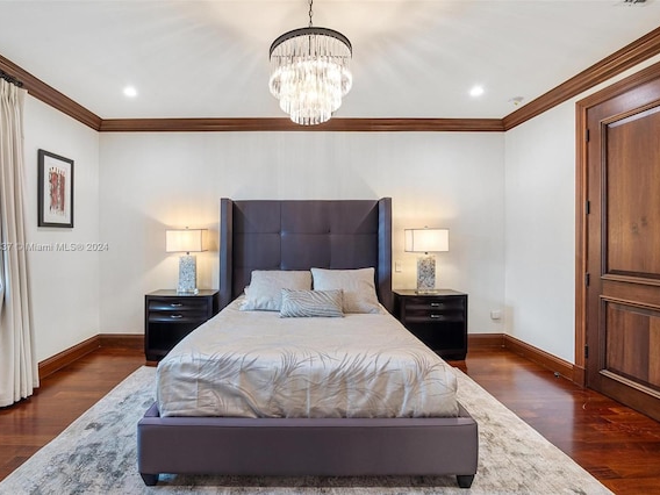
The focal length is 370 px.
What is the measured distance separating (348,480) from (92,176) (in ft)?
13.9

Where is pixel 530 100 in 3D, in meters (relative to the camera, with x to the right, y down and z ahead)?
(2.11, -1.54, 3.85)

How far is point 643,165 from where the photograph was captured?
107 inches

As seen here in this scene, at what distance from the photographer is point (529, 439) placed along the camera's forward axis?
7.75 feet

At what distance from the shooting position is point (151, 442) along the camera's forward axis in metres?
1.85

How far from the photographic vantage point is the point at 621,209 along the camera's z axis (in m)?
2.92

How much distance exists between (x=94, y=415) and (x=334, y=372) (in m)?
1.97

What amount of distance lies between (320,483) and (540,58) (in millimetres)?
3441

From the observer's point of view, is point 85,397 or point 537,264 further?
point 537,264

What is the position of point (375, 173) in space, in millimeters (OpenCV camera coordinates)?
(557, -893, 4444)

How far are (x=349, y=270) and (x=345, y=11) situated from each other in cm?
239

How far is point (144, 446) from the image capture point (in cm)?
185

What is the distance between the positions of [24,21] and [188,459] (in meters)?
2.94

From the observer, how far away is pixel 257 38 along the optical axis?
266 cm

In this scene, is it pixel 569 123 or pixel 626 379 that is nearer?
pixel 626 379

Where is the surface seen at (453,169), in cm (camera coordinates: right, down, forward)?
(151, -96, 448)

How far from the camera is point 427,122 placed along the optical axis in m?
4.41

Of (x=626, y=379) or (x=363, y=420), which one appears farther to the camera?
(x=626, y=379)

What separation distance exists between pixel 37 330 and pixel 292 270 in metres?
2.46

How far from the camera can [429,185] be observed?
4.46 metres

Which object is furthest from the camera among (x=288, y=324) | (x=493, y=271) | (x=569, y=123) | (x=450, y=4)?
(x=493, y=271)

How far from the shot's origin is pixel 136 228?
441cm

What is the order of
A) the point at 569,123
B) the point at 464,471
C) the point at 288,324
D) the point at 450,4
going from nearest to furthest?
the point at 464,471 → the point at 450,4 → the point at 288,324 → the point at 569,123
